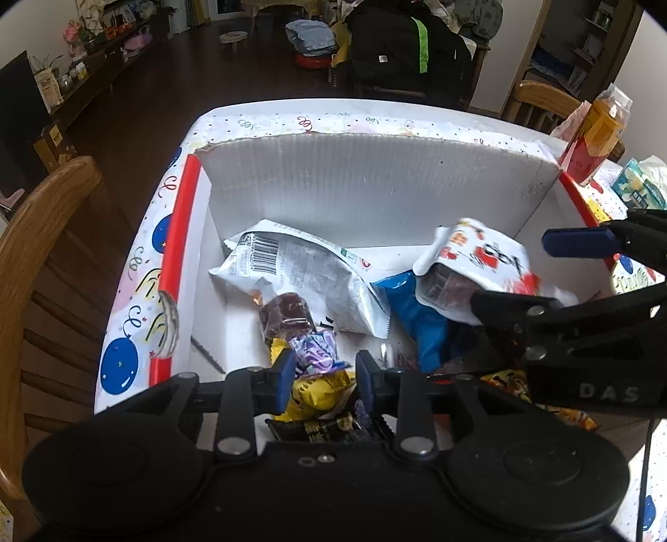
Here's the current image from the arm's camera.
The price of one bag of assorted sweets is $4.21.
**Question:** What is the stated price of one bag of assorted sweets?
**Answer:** The stated price is $4.21.

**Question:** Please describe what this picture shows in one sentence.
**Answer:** A black gripper reaches toward an open white box containing several wrapped items, placed on a table with a balloon-patterned covering in a home interior.

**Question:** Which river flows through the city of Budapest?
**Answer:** The Danube

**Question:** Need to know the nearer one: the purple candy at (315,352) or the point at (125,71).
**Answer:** purple candy at (315,352)

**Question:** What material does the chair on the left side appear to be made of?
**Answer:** The chair appears to be made of wood.

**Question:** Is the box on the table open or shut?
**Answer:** The box is open.

